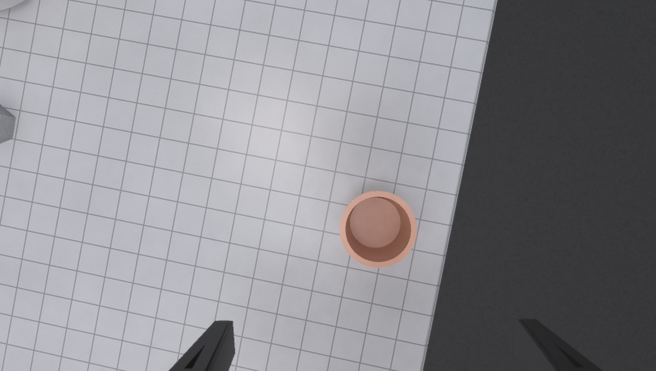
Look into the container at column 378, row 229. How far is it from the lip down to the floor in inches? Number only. 1.2
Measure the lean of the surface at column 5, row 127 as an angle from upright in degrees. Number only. 0
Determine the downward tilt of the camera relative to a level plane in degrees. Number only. 86
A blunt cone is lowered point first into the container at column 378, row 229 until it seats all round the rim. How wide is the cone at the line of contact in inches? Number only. 1.1
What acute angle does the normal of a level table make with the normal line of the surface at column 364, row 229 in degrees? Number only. 0
